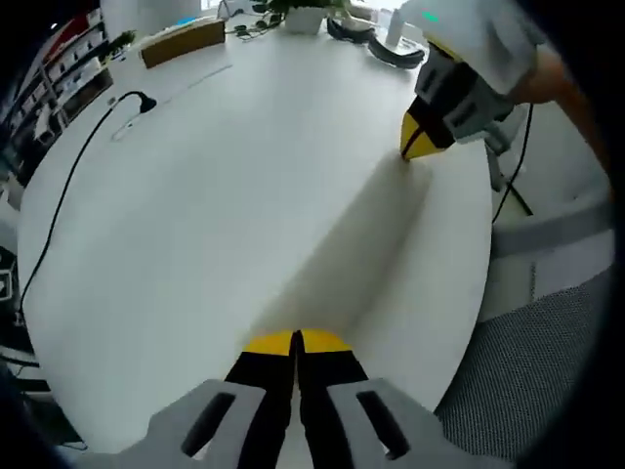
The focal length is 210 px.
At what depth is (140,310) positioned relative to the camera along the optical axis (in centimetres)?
13.7

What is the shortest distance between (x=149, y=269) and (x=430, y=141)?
280mm

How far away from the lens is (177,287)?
15.0 cm

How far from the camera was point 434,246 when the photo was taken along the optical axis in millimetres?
183

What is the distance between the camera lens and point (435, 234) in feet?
0.621

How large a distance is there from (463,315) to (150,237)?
0.329 m

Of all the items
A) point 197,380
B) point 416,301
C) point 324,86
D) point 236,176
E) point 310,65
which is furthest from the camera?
point 310,65

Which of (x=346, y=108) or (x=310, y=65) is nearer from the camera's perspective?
(x=346, y=108)

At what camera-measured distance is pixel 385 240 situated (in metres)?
0.181

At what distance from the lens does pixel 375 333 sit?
0.149 meters

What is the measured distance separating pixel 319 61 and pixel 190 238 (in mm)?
461

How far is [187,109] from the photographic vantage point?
245mm

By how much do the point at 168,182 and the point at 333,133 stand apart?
20.5cm

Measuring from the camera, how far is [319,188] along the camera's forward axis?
197 millimetres

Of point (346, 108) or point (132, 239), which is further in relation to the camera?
point (346, 108)

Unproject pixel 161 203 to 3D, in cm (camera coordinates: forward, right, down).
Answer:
(17.9, -15.1, -3.5)

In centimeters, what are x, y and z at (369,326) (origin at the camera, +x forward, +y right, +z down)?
(15.1, 5.3, 7.3)
